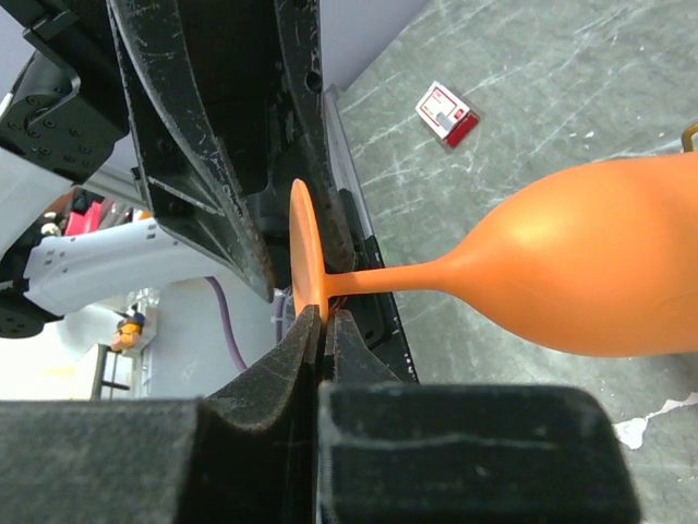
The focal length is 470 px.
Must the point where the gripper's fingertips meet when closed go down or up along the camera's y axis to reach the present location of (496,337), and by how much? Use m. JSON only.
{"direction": "down", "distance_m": 0.039}

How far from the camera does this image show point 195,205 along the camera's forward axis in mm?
213

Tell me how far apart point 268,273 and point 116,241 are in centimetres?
29.8

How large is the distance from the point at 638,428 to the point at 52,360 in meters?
2.742

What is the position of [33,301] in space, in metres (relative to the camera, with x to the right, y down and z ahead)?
(-0.285, 0.036, 0.423)

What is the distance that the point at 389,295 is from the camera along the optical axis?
0.446 meters

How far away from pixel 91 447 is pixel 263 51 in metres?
0.194

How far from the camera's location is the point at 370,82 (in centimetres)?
59.4

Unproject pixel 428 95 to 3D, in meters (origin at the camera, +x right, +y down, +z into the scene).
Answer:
(0.079, -0.167, 0.474)

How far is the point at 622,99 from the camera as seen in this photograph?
1.123 ft

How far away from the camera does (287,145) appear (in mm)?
202

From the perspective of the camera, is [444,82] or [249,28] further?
[444,82]

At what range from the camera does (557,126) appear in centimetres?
37.5

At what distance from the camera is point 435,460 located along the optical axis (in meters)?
0.031

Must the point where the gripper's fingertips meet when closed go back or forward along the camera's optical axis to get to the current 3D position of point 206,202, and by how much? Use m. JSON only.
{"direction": "forward", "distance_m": 0.041}

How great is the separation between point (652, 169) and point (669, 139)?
0.612 ft

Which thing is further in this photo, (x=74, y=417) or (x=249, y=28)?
(x=249, y=28)

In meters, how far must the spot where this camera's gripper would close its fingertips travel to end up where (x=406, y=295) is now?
0.290

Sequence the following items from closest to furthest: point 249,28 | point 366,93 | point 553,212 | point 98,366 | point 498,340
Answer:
1. point 553,212
2. point 249,28
3. point 498,340
4. point 366,93
5. point 98,366

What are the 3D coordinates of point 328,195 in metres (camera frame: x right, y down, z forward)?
(-0.008, -0.026, 0.189)

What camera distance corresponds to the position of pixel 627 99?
339 millimetres

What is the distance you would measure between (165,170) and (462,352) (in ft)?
0.862

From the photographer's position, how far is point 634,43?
0.350 metres

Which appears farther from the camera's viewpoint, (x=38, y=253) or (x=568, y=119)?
(x=38, y=253)

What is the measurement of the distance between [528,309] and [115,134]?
0.803 ft

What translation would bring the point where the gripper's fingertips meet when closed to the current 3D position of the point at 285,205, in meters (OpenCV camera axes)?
(-0.024, -0.044, 0.072)

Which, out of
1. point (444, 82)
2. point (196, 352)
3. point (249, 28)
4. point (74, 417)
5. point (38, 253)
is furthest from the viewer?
point (196, 352)
